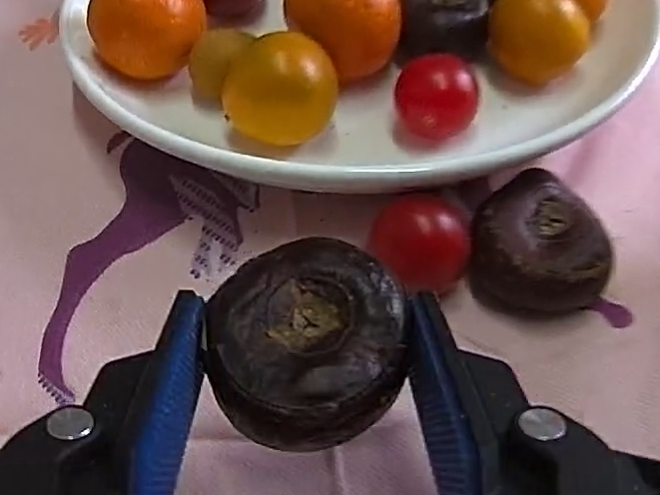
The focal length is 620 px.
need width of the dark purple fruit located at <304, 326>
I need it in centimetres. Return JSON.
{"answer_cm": 3.8}
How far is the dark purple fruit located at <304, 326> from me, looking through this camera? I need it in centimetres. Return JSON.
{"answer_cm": 11.6}
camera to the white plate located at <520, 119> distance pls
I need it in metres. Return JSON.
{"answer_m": 0.213}
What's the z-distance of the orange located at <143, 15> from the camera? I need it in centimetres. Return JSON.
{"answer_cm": 21.6}
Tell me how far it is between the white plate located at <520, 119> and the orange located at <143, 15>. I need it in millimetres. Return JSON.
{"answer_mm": 142}
